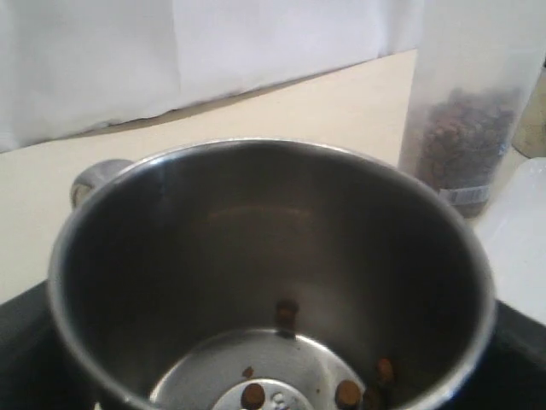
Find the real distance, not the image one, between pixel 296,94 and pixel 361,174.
Approximately 42.6 cm.
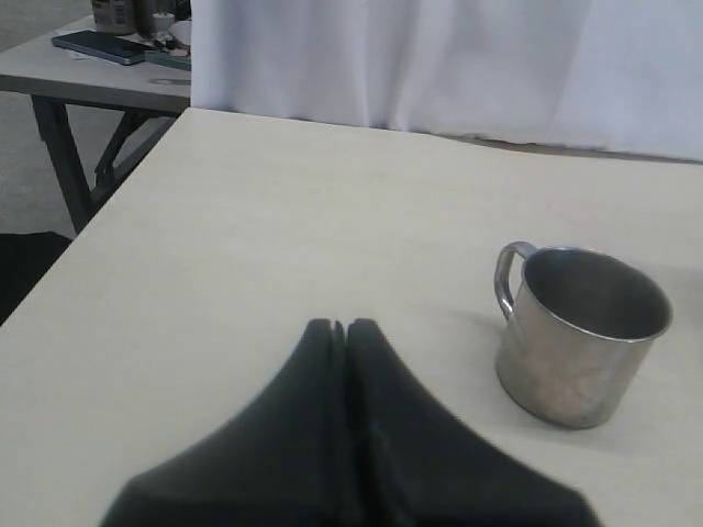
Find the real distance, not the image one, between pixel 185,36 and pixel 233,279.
Approximately 65.3 cm.
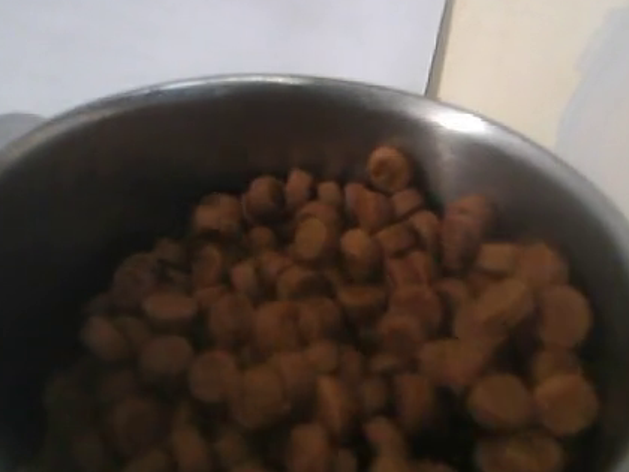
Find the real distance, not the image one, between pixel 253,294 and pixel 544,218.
Approximately 4.1 cm.
